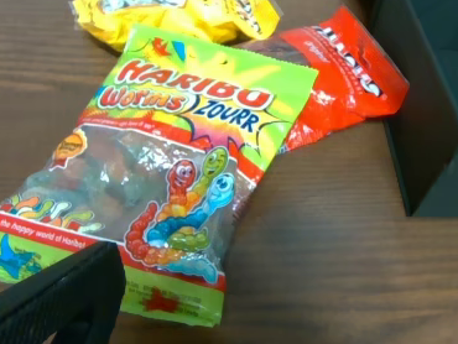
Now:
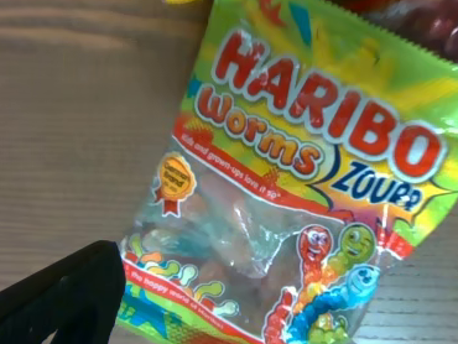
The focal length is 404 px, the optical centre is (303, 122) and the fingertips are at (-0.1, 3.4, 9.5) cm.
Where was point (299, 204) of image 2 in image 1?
[168, 131]
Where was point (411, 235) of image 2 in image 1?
[258, 159]
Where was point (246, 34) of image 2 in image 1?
[143, 60]
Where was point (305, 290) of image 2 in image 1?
[169, 206]
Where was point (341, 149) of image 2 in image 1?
[200, 95]
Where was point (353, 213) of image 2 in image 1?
[210, 138]
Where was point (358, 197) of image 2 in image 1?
[212, 117]
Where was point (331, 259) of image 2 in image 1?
[195, 186]
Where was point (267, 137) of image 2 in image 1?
[149, 96]
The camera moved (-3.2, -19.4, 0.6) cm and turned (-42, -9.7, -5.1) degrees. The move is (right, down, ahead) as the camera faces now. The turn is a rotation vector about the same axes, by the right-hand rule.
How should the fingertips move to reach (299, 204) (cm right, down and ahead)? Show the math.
In image 1: (168, 131)
Lens distortion: small
Without the rotation = (168, 131) rotated by (42, 9.7, 5.1) degrees = (229, -232)
Shift in y = -232 - 204 = -436 px
Pixels from centre = -232 - 122 = -354 px
Depth = (focal length × move down - pixels from centre × move ahead) / shift = (404 × (-19.4) - (-354) × 0.6) / (-436) = (-7837.6 - (-212.4)) / (-436) = -7625.2 / (-436) = 17.5 cm
Right of the camera = (x - centre x) × depth / focal length = (299 - 303) × 17.5 / 404 = -0.2 cm
Down from the camera = (y - centre y) × depth / focal length = (204 - 122) × 17.5 / 404 = 3.6 cm
Offset = (right, down, depth) - fingertips = (-0.2, 3.6, 17.5) - (-0.1, 3.4, 9.5) = (-0.1, 0.2, 8.0) cm
If I closed now, would that point be between the fingertips? no
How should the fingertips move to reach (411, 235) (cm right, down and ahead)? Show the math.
In image 1: (258, 159)
Lens distortion: small
Without the rotation = (258, 159) rotated by (42, 9.7, 5.1) degrees = (340, -182)
Shift in y = -182 - 235 = -417 px
Pixels from centre = -182 - 122 = -304 px
Depth = (focal length × move down - pixels from centre × move ahead) / shift = (404 × (-19.4) - (-304) × 0.6) / (-417) = (-7837.6 - (-182.4)) / (-417) = -7655.2 / (-417) = 18.4 cm
Right of the camera = (x - centre x) × depth / focal length = (411 - 303) × 18.4 / 404 = 4.9 cm
Down from the camera = (y - centre y) × depth / focal length = (235 - 122) × 18.4 / 404 = 5.1 cm
Offset = (right, down, depth) - fingertips = (4.9, 5.1, 18.4) - (-0.1, 3.4, 9.5) = (5.0, 1.7, 8.9) cm
If I closed now, would that point be between the fingertips? no
